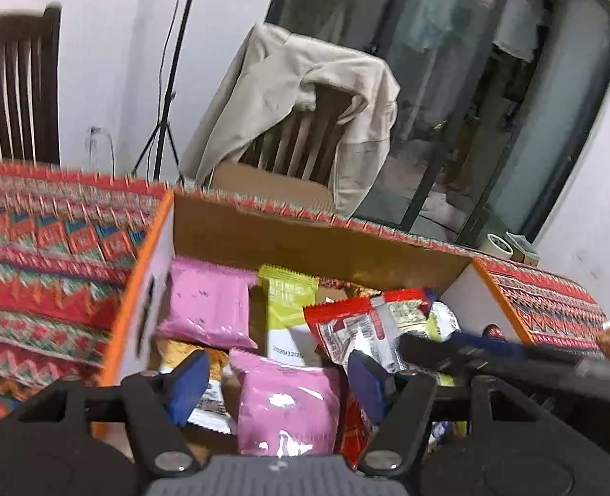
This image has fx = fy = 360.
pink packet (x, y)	x=287, y=405
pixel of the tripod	x=168, y=108
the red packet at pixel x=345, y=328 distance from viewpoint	0.235 m
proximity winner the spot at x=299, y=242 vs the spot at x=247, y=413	the spot at x=247, y=413
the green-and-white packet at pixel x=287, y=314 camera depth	0.271 m
